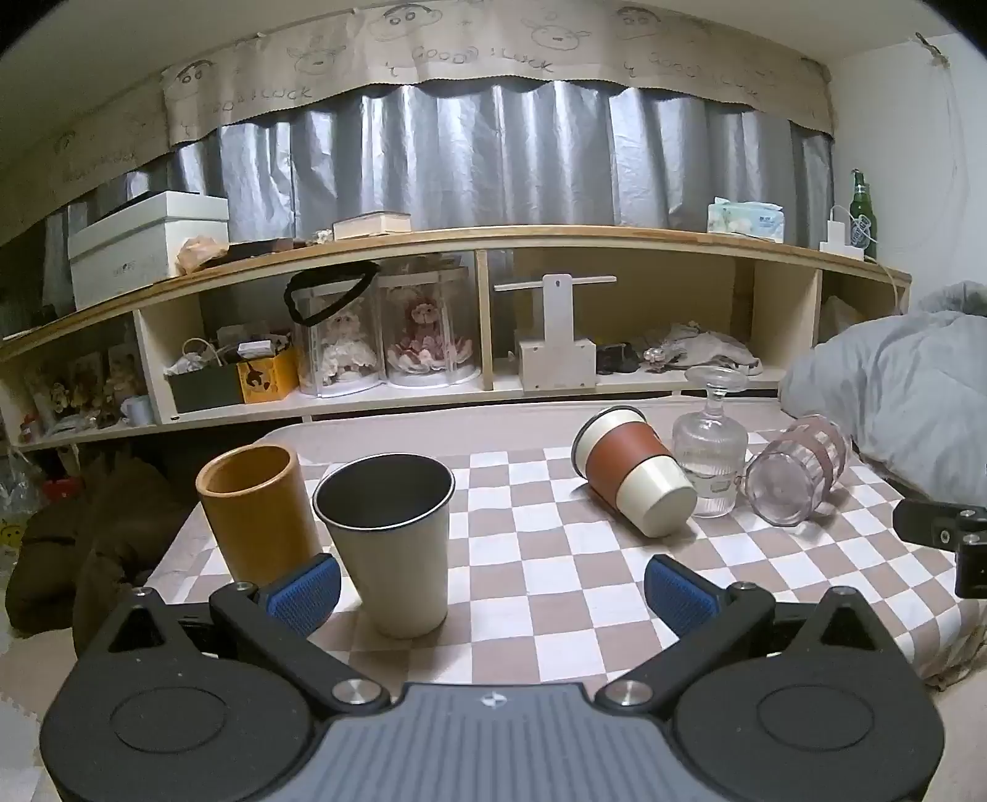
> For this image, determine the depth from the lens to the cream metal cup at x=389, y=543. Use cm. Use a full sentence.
Relative to the camera, the cream metal cup at x=389, y=543 sits at a depth of 23.6 centimetres.
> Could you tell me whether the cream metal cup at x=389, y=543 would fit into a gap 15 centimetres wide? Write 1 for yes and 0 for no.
1
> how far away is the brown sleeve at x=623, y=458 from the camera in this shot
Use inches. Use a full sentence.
The brown sleeve at x=623, y=458 appears at a camera distance of 14.6 inches.
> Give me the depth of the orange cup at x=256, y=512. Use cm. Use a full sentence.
The distance between the lens and the orange cup at x=256, y=512 is 23.9 centimetres.
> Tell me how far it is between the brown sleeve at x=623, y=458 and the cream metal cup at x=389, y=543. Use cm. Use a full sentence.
In the real scene, the brown sleeve at x=623, y=458 and the cream metal cup at x=389, y=543 are separated by 21.6 centimetres, point to point.
